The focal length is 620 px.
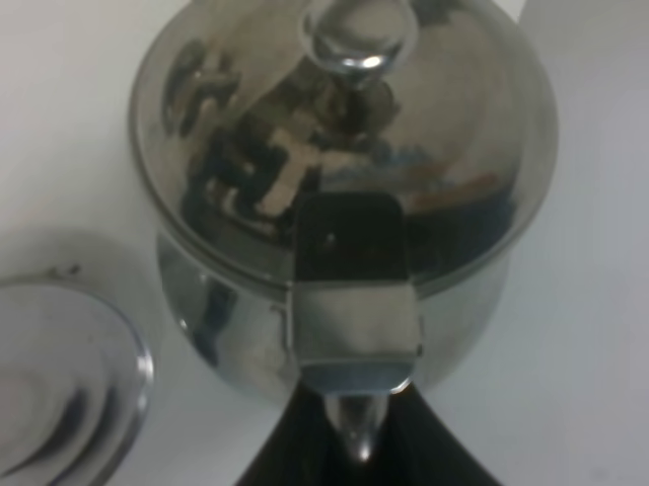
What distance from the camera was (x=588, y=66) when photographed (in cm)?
34.2

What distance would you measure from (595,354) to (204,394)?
19.4 centimetres

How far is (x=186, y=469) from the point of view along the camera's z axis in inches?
10.18

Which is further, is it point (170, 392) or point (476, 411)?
point (476, 411)

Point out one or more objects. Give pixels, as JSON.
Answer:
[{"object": "teapot", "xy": [345, 182]}]

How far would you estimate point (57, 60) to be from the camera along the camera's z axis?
170 mm

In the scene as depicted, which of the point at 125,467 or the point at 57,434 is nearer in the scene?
the point at 125,467

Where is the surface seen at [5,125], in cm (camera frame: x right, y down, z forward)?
(-8.5, -3.2, 16.6)

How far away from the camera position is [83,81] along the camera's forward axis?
0.177m

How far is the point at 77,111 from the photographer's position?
17.8cm

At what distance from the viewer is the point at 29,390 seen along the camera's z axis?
0.633 feet

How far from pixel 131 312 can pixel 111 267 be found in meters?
0.019

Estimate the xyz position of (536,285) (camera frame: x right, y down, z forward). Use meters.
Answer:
(0.114, 0.022, 0.337)

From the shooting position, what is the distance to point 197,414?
25.3cm

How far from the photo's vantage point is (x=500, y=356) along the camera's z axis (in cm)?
34.2

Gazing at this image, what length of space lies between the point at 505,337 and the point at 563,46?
0.553 feet

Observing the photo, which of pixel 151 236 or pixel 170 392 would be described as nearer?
pixel 151 236

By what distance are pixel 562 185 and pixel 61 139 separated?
0.260 metres
